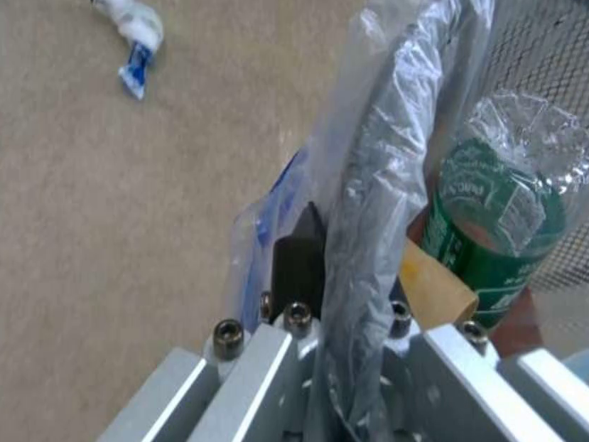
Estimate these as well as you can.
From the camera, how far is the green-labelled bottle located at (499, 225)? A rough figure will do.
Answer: 14 cm
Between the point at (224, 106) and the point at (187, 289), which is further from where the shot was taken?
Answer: the point at (224, 106)
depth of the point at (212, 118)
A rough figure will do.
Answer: 63 cm
